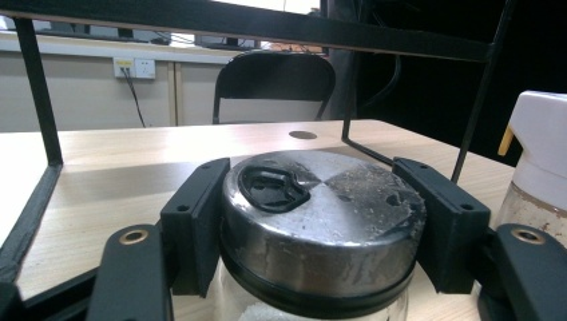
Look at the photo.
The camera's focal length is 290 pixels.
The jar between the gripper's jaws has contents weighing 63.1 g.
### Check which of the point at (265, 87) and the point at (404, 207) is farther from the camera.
the point at (265, 87)

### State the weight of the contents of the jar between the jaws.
63.1 g

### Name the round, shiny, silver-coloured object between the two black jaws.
It is the metal lid of a jar.

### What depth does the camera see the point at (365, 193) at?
~0.083 m

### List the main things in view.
Gripper, jar with metal lid, white-topped container, table, chair, black frame, wall socket

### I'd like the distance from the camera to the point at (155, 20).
~0.167 m

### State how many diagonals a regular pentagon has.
A regular pentagon has five diagonals.

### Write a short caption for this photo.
A robot gripper around a metal-lidded jar

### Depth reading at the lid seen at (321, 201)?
~0.078 m

